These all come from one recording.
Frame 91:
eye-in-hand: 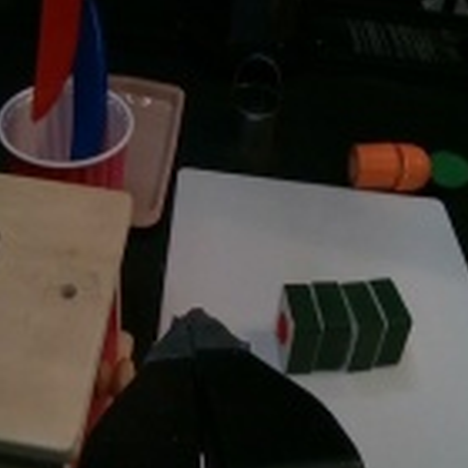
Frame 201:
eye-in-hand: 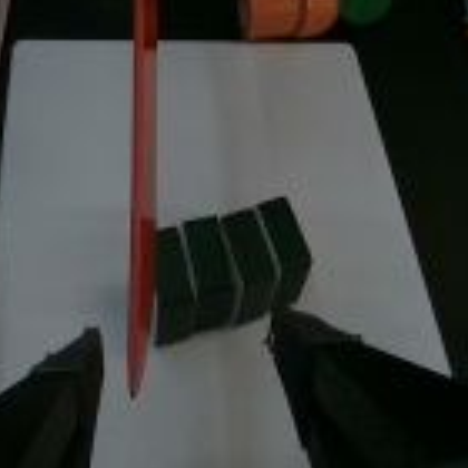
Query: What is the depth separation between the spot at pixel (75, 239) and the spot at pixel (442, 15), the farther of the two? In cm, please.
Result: 16.9
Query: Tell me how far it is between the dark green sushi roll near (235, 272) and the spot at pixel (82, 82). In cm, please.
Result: 19.6
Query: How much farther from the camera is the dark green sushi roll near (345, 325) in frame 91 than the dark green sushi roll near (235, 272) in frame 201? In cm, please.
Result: 9.0
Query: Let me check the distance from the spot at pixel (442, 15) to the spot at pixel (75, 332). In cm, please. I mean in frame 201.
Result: 40.2
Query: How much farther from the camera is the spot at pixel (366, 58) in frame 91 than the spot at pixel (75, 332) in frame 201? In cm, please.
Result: 45.2
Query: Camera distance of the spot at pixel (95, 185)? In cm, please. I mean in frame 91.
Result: 36.2
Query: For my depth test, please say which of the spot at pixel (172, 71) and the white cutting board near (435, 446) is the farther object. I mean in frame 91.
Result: spot at pixel (172, 71)
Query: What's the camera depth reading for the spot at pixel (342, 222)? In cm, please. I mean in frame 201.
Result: 37.6
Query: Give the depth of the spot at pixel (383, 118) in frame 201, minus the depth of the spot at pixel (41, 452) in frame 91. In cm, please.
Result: 21.1
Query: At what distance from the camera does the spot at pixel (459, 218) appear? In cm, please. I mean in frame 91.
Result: 56.2
